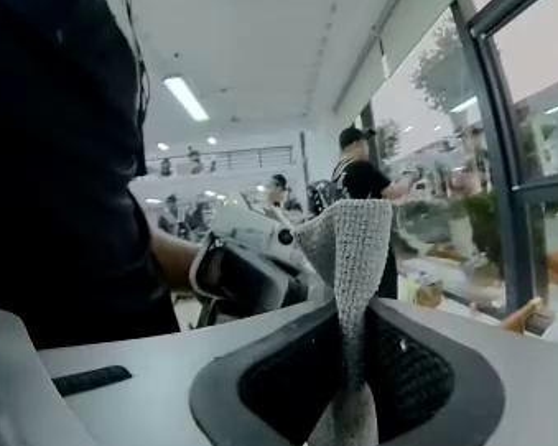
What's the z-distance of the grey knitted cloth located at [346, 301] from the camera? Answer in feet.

0.3 feet.

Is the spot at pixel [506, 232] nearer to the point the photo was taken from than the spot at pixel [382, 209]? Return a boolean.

False

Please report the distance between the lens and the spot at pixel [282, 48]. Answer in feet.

7.6 feet.

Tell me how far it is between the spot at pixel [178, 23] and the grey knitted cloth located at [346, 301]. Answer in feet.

8.9 feet.

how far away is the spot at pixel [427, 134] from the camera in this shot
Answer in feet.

4.7 feet.

